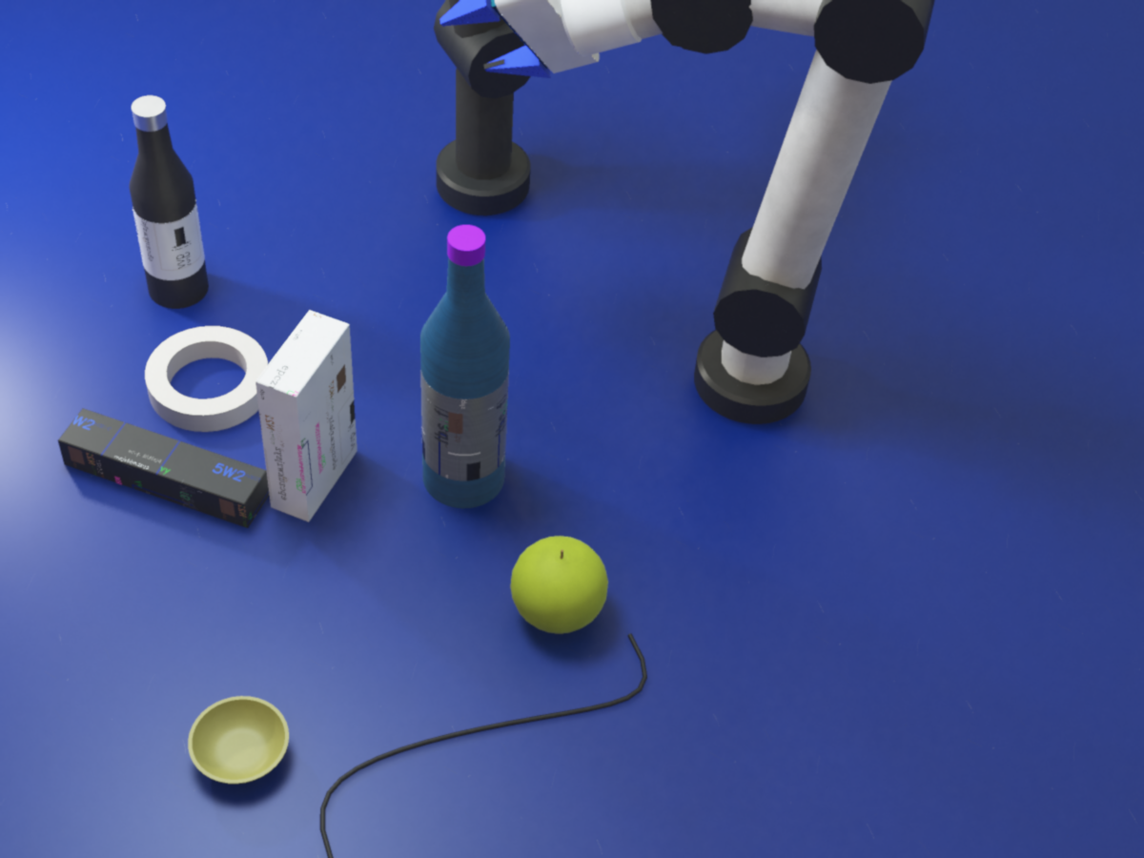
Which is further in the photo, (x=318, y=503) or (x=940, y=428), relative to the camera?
(x=940, y=428)

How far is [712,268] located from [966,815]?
0.652m

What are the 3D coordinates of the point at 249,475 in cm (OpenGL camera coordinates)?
(-28.9, -4.1, -153.3)

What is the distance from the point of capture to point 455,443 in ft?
4.916

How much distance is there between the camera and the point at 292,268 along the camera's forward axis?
1.758 metres

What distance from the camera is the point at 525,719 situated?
1.421m

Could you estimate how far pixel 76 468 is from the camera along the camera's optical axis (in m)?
1.570

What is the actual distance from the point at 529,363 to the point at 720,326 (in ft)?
0.701

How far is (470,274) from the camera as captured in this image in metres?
1.375

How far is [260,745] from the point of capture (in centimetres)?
139.1

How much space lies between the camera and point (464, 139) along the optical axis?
1.779 m

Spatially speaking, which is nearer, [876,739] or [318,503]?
[876,739]

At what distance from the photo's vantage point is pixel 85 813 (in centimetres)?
134.8

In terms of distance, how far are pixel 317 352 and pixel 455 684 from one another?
11.96 inches

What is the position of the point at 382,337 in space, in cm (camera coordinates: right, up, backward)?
(-18.8, 9.0, -170.1)

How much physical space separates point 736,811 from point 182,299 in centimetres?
75.3

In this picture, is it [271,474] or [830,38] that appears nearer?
[830,38]
